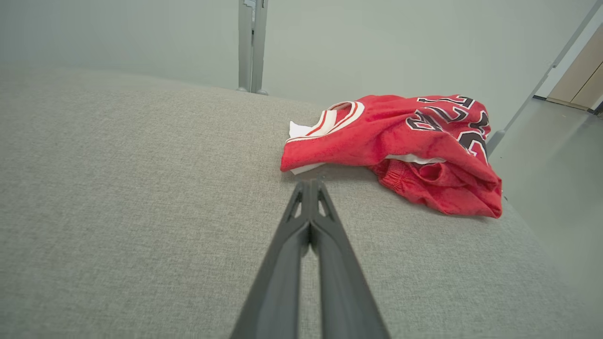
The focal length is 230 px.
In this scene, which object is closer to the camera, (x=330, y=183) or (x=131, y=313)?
(x=131, y=313)

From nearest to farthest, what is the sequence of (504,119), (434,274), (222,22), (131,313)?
(131,313)
(434,274)
(222,22)
(504,119)

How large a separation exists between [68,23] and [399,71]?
2.837ft

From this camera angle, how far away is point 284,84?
0.649m

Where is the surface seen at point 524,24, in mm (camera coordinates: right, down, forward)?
(566, -365, 546)

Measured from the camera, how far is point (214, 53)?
0.595 metres

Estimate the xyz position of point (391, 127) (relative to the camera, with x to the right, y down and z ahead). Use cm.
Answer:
(9.6, -4.3, 24.2)

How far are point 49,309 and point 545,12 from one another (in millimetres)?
980

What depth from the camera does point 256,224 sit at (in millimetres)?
197

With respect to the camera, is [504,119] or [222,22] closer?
[222,22]

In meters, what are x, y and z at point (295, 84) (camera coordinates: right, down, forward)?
(-0.012, -0.237, 0.648)

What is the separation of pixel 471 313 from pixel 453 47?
2.148ft

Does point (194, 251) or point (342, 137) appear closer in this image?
point (194, 251)

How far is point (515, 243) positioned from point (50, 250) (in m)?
0.422

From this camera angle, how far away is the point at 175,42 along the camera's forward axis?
57.7 cm

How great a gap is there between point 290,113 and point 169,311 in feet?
0.922

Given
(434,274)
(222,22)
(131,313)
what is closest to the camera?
(131,313)

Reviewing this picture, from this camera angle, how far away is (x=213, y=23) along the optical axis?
21.68 inches

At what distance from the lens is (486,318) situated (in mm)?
175

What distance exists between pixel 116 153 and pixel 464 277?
0.350 meters

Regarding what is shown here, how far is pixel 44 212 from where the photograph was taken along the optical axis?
6.70 inches

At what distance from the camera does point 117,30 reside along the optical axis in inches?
21.91

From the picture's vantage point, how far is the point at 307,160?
0.721ft
